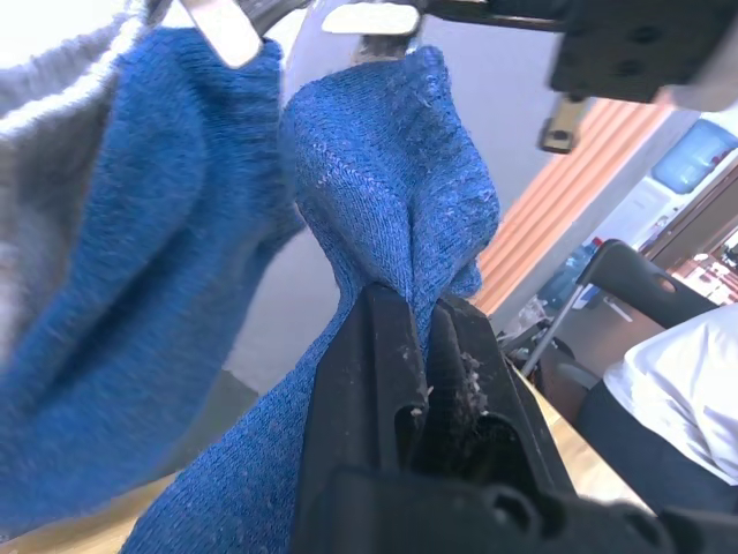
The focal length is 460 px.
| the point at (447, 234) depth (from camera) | 10 cm |
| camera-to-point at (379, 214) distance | 9 cm |
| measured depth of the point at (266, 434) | 8 cm |
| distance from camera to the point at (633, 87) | 12 cm |
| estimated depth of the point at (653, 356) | 91 cm |
